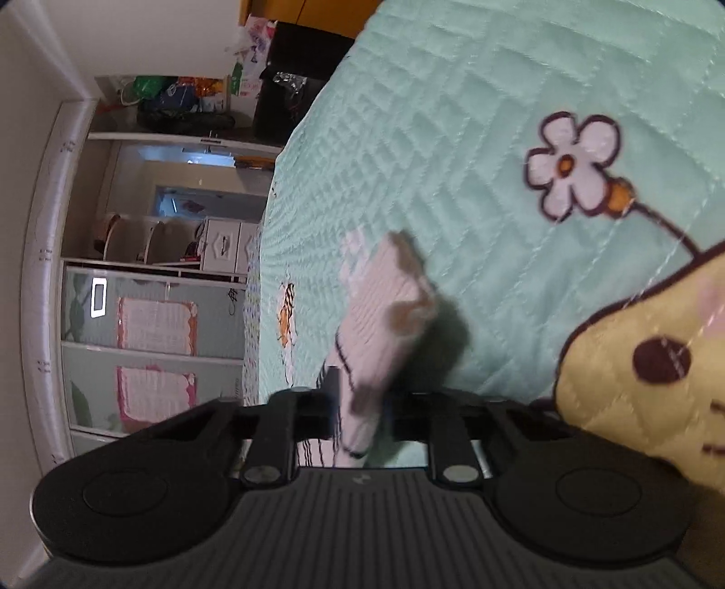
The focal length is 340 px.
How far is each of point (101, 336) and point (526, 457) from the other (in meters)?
2.668

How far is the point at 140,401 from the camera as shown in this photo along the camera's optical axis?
6.486 feet

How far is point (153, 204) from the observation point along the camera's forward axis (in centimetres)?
248.0

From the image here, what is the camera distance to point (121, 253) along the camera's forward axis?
207.4 centimetres

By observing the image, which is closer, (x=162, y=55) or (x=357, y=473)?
(x=357, y=473)

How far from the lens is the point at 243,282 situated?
2.315 m

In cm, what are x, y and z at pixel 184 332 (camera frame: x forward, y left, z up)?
(213.9, 127.2, -26.2)

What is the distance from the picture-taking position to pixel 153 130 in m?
2.044

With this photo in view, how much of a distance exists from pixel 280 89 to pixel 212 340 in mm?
1704

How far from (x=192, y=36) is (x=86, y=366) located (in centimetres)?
232.0

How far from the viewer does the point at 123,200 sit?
235.8 centimetres

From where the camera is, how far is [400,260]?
150mm

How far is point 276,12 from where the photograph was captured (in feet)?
2.365

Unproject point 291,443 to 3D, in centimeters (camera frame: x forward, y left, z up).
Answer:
(6.9, 1.6, -3.3)

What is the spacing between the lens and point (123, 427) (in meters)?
1.906

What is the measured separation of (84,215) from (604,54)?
308.9cm

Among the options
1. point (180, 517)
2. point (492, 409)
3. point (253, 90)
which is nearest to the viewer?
point (180, 517)

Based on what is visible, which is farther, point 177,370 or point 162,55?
point 177,370

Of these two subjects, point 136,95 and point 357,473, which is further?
point 136,95

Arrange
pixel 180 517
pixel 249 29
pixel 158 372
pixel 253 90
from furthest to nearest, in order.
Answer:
pixel 158 372
pixel 253 90
pixel 249 29
pixel 180 517

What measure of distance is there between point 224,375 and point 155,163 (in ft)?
6.562

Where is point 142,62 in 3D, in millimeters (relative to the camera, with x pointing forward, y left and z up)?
(1440, 1447, 1522)

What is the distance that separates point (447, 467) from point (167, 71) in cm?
257.7
